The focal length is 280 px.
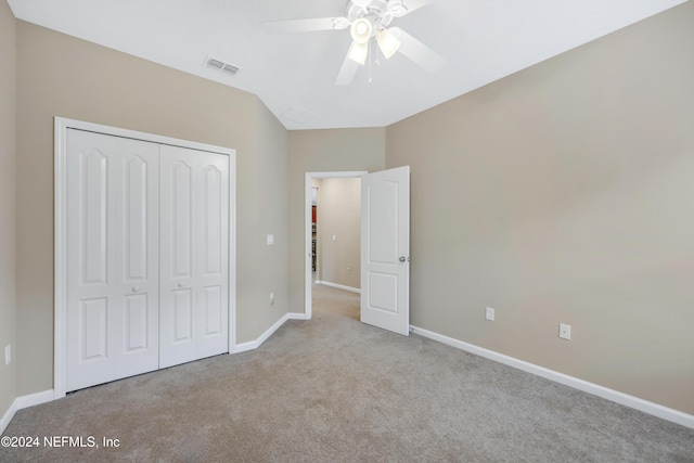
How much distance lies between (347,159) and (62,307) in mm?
3234

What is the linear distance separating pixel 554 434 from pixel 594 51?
2769mm

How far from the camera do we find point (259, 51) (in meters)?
2.26

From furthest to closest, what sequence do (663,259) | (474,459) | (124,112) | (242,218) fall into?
(242,218), (124,112), (663,259), (474,459)

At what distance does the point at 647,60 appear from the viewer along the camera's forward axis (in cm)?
194

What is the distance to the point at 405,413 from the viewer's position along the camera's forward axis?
1.93 m

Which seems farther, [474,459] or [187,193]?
[187,193]

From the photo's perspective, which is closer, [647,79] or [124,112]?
[647,79]

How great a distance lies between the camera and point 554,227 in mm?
2369

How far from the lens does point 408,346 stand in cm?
307

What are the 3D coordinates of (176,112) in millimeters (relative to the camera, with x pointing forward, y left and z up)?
(2545, 1570, 1096)

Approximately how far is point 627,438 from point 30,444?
3578 millimetres

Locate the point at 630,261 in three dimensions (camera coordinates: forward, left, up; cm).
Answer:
(201, -206, -22)

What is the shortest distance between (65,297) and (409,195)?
3.35m

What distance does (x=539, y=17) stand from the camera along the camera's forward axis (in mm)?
1914

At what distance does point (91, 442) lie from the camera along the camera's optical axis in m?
1.64

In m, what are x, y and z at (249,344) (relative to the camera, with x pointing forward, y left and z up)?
(2.96, 1.04, -1.21)

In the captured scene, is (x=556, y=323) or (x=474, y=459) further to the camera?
(x=556, y=323)

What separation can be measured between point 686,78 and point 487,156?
131 cm

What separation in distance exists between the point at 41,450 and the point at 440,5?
3.58 metres

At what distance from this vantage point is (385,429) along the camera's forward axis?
69.6 inches

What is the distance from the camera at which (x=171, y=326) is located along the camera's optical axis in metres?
2.54

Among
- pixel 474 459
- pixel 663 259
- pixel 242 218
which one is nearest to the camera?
pixel 474 459
